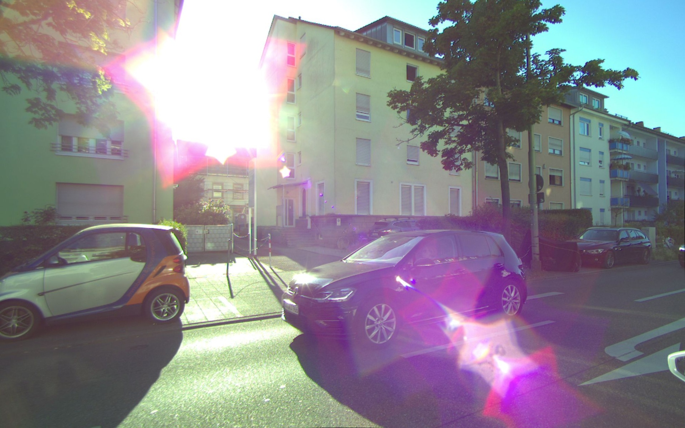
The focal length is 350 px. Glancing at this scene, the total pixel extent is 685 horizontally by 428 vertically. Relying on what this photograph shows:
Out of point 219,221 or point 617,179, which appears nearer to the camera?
point 219,221

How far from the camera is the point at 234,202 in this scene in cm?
4937

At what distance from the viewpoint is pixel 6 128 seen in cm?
1328

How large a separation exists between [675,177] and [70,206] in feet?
213

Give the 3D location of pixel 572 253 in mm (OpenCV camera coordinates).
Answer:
(7565, 1180, 11670)

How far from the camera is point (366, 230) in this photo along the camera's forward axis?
1875 cm

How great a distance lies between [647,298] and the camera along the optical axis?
7043mm

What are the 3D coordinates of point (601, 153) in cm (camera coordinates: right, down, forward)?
(2711, -640, 3716)

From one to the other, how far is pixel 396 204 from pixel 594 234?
11006 mm

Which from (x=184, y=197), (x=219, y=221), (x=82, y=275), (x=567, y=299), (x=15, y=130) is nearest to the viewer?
(x=82, y=275)

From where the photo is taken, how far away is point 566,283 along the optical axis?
8.96 m

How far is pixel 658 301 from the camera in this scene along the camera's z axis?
264 inches

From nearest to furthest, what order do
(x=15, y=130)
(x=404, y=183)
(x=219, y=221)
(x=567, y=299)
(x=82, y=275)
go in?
(x=82, y=275) → (x=567, y=299) → (x=15, y=130) → (x=219, y=221) → (x=404, y=183)

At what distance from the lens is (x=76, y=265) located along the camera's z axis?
5.18 meters

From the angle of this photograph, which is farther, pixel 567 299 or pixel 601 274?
pixel 601 274

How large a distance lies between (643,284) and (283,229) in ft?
59.7

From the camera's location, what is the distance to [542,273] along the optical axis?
10.9 m

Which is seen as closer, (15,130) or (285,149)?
(15,130)

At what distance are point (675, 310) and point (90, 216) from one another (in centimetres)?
1854

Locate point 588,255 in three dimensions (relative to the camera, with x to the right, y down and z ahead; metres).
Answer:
(8.76, 1.34, 12.66)

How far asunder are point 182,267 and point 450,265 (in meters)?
4.34

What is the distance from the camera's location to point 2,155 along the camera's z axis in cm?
1320

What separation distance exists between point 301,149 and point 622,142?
36036mm
